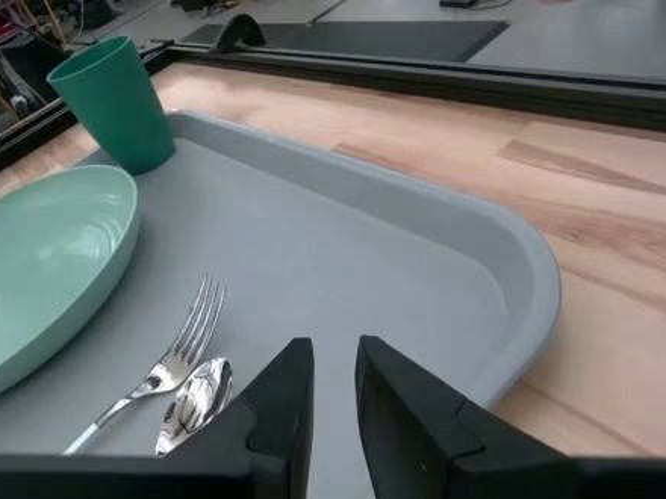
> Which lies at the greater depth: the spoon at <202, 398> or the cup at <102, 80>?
The cup
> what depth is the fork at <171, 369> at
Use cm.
26.4 cm
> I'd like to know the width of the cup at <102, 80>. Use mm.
67 mm
